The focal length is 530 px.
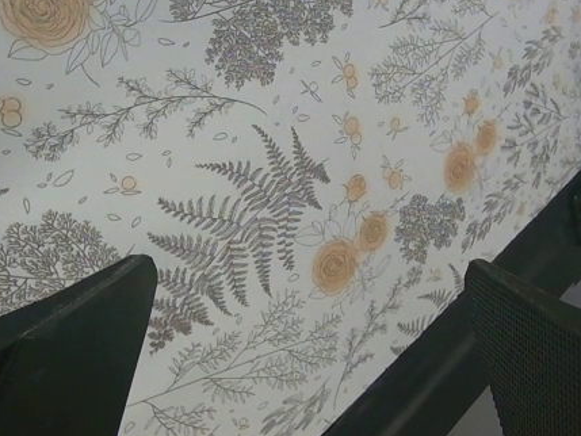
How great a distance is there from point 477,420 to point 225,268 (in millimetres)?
352

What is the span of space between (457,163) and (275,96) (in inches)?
7.36

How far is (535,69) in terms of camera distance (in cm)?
47.6

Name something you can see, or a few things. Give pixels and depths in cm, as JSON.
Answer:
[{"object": "floral cover", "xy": [241, 79], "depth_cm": 30.7}]

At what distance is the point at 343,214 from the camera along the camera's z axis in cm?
37.2

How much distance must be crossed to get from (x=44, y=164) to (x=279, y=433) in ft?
0.790

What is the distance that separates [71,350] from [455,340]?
1.418 feet

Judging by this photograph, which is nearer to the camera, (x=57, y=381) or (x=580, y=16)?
(x=57, y=381)

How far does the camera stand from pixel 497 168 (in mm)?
470

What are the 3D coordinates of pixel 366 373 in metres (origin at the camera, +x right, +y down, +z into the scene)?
(0.060, 0.122, 0.418)

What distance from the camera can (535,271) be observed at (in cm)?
54.2

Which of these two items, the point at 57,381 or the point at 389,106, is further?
the point at 389,106

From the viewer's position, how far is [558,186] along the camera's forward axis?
538mm

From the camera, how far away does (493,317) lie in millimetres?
124

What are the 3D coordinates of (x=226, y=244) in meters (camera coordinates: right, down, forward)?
(-0.038, 0.016, 0.323)

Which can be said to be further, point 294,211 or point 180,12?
point 294,211

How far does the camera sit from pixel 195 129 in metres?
0.297

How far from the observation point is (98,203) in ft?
0.899
